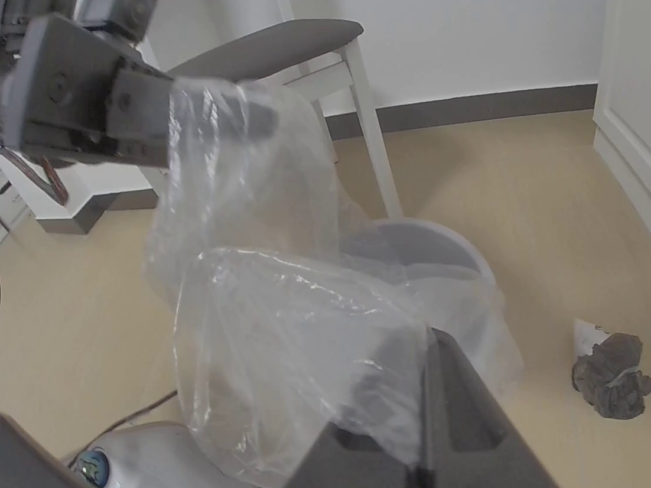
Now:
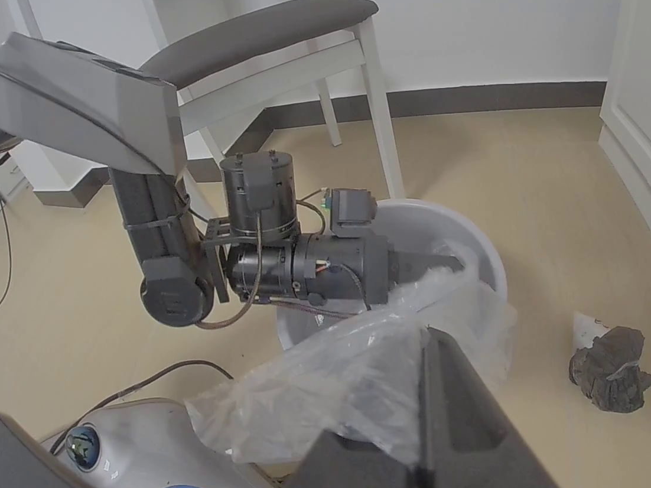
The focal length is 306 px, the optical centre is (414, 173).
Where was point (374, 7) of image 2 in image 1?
[359, 28]
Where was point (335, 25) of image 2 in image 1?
[323, 48]
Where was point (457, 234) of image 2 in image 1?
[451, 251]
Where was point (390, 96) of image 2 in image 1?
[380, 112]
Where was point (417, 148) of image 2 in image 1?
[412, 162]
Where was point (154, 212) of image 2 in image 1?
moved
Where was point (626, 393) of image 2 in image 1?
[626, 399]
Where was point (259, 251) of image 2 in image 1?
moved
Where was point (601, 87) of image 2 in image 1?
[592, 90]
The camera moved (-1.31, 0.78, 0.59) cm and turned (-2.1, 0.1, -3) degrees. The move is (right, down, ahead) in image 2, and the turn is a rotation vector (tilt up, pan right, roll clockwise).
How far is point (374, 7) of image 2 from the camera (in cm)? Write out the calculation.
Same point in image 1: (359, 28)
Lens distortion: too large to triangulate
Depth ≈ 41.3 cm
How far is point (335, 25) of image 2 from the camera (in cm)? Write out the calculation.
Same point in image 1: (323, 48)
Lens distortion: too large to triangulate
Depth ≈ 37.9 cm
